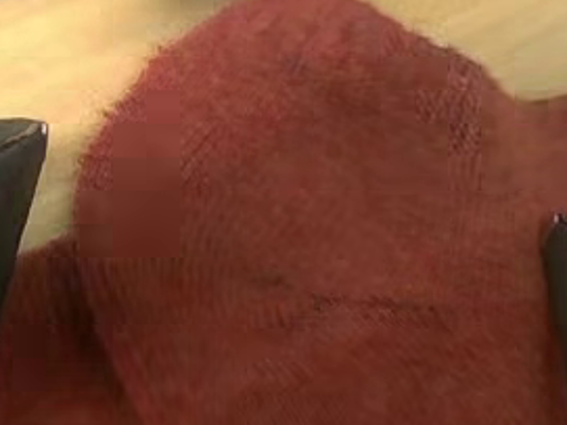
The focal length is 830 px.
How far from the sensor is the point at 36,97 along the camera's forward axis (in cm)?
11.8

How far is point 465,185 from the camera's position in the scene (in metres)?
0.11

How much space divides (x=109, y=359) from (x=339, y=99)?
47 millimetres

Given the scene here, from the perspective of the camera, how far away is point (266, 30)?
118 mm

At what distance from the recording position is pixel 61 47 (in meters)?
0.12

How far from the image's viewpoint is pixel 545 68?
0.14 metres

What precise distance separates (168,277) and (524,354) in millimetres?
44

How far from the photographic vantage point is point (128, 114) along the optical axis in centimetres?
11.2

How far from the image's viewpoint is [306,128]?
11.1cm

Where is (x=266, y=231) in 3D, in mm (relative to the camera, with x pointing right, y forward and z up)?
(-2, 104, -2)

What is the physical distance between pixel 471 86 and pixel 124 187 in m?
0.05

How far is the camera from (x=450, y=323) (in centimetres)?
10.3

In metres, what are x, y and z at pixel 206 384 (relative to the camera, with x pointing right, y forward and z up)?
(-0.009, 0.097, -0.020)

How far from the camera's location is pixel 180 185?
0.10 metres

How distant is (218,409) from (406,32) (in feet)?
0.21

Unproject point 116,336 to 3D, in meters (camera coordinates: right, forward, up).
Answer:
(-0.020, 0.098, -0.015)

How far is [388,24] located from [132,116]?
0.04m
